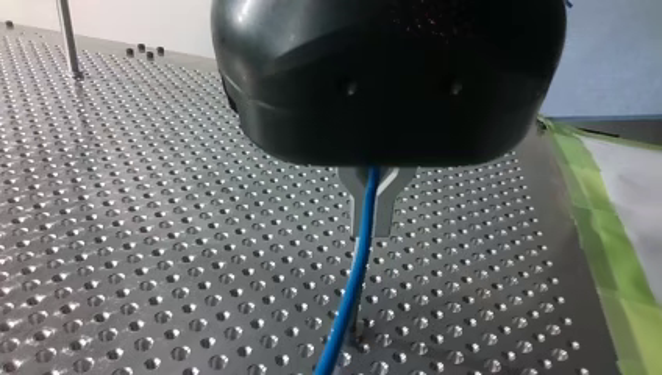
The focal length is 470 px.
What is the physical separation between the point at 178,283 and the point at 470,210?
0.24 meters

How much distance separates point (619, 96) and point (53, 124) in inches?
27.13

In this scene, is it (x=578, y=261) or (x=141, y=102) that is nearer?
(x=578, y=261)

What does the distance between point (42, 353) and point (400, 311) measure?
0.19m

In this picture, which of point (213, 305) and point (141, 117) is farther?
point (141, 117)

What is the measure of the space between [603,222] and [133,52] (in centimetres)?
61.7

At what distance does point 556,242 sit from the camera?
0.38 meters

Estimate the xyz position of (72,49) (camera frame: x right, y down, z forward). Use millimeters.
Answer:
(-303, -176, 547)

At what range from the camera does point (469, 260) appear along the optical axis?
34.0 centimetres

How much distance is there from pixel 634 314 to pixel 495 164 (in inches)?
8.37

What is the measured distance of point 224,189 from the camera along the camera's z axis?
15.19 inches

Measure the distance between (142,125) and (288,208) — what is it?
0.20m

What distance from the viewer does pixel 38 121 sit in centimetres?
44.9

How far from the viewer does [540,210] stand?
0.42 m

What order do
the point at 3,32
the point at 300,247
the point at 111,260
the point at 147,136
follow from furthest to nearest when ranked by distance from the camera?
the point at 3,32, the point at 147,136, the point at 300,247, the point at 111,260

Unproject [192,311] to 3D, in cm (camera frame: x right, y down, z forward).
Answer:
(-8.1, 6.1, 26.7)

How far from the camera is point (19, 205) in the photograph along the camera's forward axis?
0.33 meters

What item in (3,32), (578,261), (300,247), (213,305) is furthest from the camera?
(3,32)

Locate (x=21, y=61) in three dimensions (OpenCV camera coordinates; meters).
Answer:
(-0.386, -0.172, 0.580)

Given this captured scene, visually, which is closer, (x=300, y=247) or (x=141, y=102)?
(x=300, y=247)

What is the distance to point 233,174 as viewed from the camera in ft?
1.33

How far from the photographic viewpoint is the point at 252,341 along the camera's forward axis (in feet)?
0.83

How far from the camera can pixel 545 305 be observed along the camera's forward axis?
0.31 m
